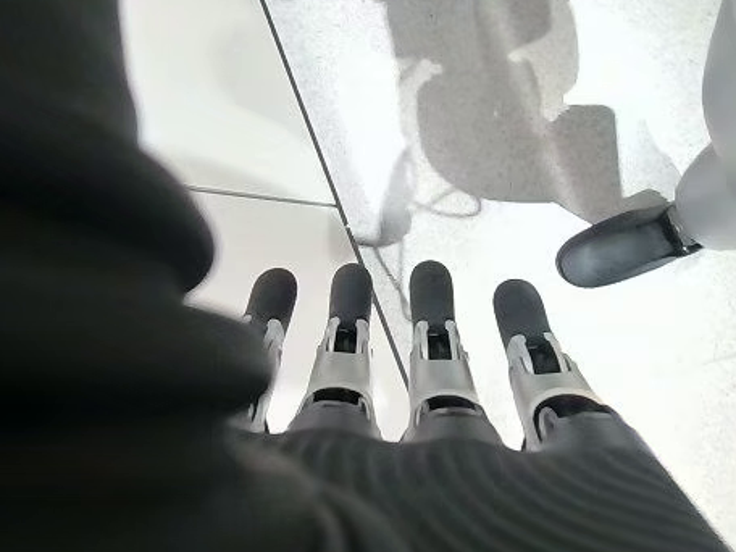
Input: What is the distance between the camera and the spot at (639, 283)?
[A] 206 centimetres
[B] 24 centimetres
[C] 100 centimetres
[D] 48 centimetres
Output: D
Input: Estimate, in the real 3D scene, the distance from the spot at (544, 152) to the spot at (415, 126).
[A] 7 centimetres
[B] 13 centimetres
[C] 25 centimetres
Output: B
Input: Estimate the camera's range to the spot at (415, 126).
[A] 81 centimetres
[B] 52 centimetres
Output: B
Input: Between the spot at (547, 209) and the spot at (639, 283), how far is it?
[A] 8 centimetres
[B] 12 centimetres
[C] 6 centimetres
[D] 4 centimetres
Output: B
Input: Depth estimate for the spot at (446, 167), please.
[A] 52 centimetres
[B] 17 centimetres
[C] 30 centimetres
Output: A
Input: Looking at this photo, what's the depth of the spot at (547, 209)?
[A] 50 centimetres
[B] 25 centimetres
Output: A
